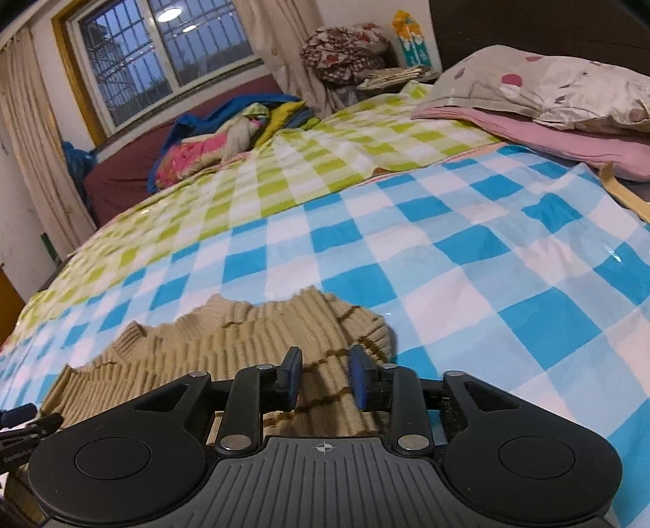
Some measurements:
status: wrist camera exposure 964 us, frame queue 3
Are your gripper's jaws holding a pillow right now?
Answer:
No, the jaws aren't holding a pillow.
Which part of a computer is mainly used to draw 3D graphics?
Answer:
The graphics card (GPU)
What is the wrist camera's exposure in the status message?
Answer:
964 us
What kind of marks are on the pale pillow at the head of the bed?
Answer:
Dark pink spots
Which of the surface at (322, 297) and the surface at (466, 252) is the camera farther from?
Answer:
the surface at (466, 252)
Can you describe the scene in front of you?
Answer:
I'm looking across a bed with bright covers, with a knitted garment lying close to my gripper. Pillows rest at the head of the bed, and there is a pile of colourful fabric on the far side. Behind that are a barred window and pale curtains.
